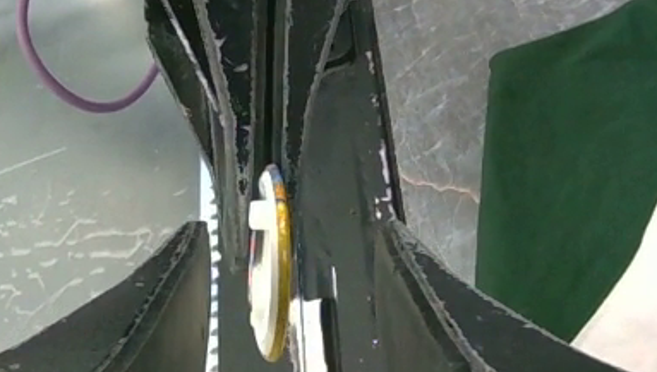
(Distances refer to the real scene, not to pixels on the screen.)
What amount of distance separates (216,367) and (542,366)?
37.0 cm

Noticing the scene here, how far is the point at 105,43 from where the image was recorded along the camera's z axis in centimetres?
59.7

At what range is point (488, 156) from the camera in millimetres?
409

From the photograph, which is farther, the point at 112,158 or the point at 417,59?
the point at 112,158

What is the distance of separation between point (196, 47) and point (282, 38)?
0.03m

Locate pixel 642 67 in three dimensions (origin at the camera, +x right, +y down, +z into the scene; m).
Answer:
(0.167, -0.064, 0.399)

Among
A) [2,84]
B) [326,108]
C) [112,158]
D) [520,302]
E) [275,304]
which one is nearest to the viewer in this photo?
[275,304]

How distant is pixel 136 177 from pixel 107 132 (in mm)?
55

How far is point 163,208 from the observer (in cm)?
49.3

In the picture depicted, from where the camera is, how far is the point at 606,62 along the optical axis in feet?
1.34

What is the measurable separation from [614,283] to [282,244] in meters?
0.24

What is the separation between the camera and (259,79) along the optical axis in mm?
168

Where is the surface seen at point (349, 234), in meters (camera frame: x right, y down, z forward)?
(0.011, 0.027, 0.434)

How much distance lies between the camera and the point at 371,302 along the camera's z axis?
0.41 m

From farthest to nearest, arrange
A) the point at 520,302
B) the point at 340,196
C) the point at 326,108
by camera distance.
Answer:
the point at 326,108
the point at 340,196
the point at 520,302

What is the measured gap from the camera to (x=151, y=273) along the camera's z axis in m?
0.11

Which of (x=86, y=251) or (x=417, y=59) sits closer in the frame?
(x=417, y=59)

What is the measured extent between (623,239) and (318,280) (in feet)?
0.54

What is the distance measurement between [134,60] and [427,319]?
1.703 feet

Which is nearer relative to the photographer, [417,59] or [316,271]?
[316,271]

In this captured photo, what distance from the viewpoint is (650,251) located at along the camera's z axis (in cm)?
35.4

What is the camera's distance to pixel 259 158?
0.567ft

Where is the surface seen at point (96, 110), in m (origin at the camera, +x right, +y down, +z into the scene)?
(-0.179, -0.058, 0.562)
